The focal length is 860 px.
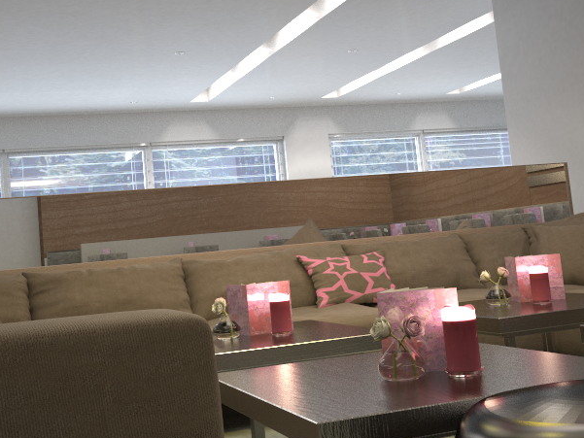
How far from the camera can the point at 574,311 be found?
2.73 metres

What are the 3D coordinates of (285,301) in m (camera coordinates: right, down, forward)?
(-0.02, 0.25, 2.67)

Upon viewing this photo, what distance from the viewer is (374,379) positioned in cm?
169

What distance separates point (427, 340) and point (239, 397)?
0.39 m

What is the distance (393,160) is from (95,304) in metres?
8.75

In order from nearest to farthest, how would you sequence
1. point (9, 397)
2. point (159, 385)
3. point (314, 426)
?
point (9, 397)
point (159, 385)
point (314, 426)

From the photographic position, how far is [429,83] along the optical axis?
10.5 m

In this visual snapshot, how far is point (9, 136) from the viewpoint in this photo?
10008mm

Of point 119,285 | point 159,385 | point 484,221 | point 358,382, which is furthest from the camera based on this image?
point 484,221

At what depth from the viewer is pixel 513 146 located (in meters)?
6.21

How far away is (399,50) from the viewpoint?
8435mm

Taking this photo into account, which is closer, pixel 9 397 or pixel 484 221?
pixel 9 397

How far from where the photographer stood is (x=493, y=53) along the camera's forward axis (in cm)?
909

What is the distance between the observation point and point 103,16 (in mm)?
6235

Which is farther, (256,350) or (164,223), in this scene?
(164,223)

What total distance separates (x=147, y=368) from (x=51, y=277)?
2.93 m

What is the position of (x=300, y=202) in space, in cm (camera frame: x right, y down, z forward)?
(4, -8, 431)

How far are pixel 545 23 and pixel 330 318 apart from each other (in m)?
3.24

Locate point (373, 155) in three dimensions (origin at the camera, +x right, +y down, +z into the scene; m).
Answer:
(1.12, -0.87, 11.85)

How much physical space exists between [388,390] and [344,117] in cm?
1015

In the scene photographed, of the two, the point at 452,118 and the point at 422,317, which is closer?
the point at 422,317

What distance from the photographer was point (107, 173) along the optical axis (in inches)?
416

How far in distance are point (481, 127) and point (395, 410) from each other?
37.3 feet
